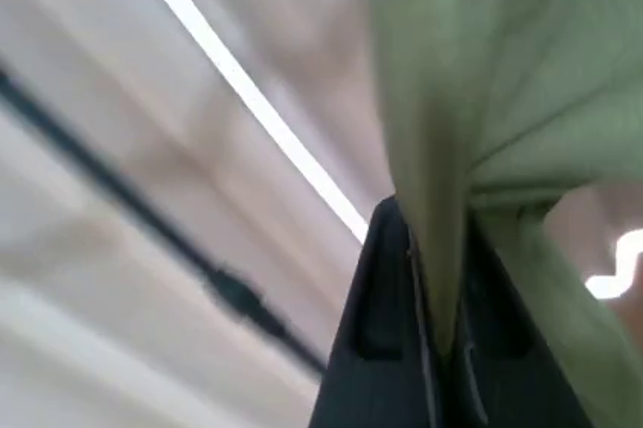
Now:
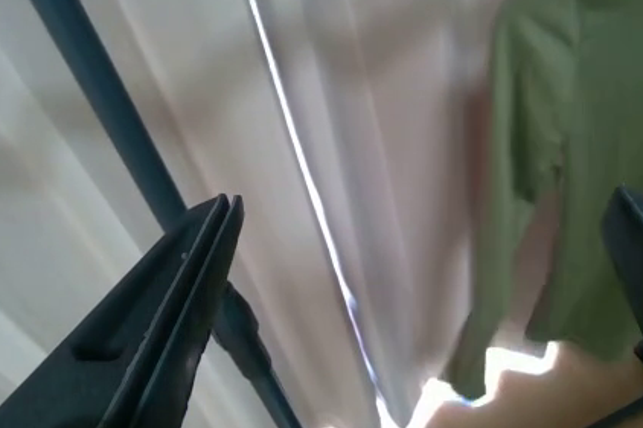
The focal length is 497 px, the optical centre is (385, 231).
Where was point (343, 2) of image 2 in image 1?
[287, 24]
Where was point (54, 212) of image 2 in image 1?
[126, 260]
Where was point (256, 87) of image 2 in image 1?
[241, 117]
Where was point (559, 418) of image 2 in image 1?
out of view
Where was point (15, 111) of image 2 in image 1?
[75, 192]
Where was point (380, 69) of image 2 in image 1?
[342, 67]
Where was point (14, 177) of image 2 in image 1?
[90, 241]
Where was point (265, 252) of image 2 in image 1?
[303, 250]
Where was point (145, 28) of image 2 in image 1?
[142, 100]
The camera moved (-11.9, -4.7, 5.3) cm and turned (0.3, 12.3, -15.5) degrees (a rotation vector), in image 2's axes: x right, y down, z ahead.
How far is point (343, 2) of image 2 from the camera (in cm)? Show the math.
Match in image 1: (287, 24)
Lens distortion: small
Without the rotation = (287, 24) rotated by (-0.3, -12.3, 15.5) degrees = (235, -19)
Shift in x = 235 − 343 = -108 px
Pixels from centre = 235 − 385 = -150 px
Depth = (focal length × move right − pixels from centre × move ahead) ÷ shift = (497 × (-11.9) − (-150) × 5.3) ÷ (-108) = (-5914.3 − (-795)) ÷ (-108) = -5119.3 ÷ (-108) = 47.4 cm
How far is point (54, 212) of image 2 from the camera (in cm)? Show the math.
Match in image 1: (126, 260)
Lens distortion: small
Without the rotation = (126, 260) rotated by (-0.3, -12.3, 15.5) degrees = (-26, 170)
Shift in x = -26 − 54 = -80 px
Pixels from centre = -26 − 385 = -411 px
Depth = (focal length × move right − pixels from centre × move ahead) ÷ shift = (497 × (-11.9) − (-411) × 5.3) ÷ (-80) = (-5914.3 − (-2178.3)) ÷ (-80) = -3736 ÷ (-80) = 46.7 cm
